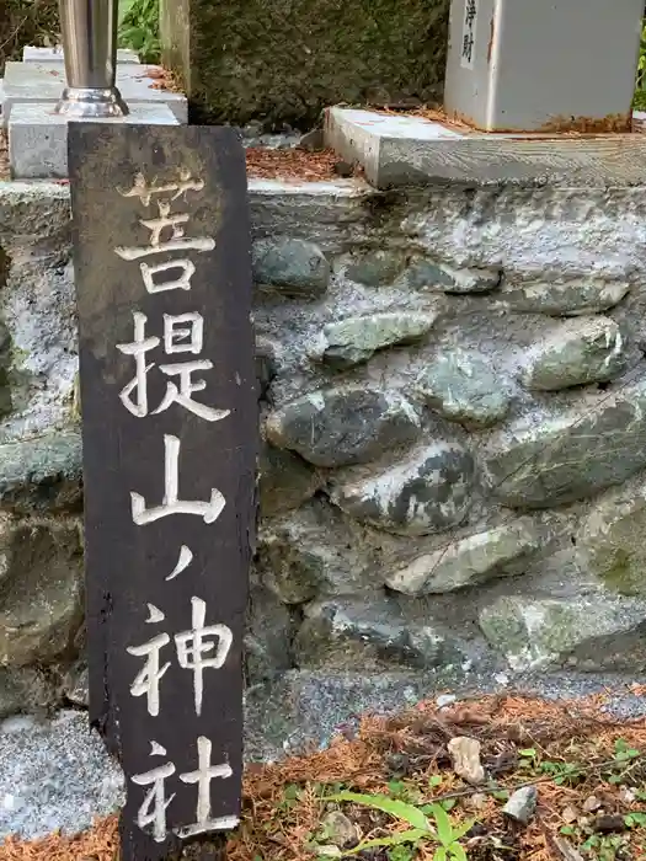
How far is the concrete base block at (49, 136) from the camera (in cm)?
139.4
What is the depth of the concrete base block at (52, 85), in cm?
173.4
